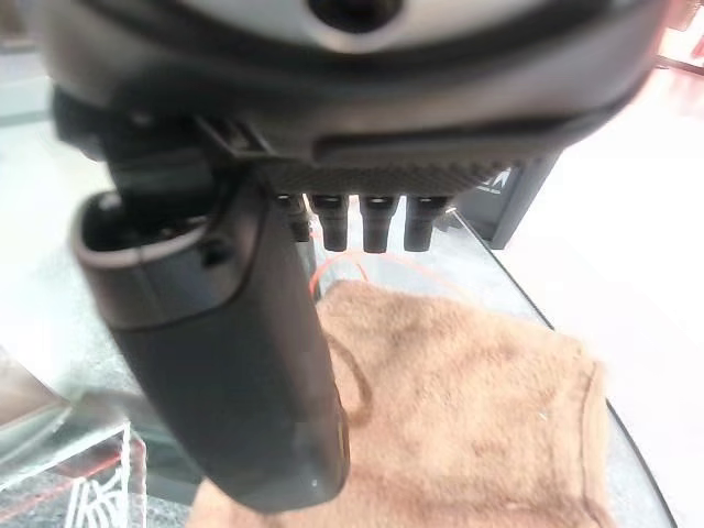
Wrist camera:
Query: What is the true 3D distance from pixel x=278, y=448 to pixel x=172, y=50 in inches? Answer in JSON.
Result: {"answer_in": 3.0}
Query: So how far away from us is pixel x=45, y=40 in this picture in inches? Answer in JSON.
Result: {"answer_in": 1.6}
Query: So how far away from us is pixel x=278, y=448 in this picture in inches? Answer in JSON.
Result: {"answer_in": 3.0}
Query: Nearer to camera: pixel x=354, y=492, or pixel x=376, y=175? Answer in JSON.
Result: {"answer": "pixel x=376, y=175"}
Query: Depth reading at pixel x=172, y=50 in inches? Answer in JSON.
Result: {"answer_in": 1.7}
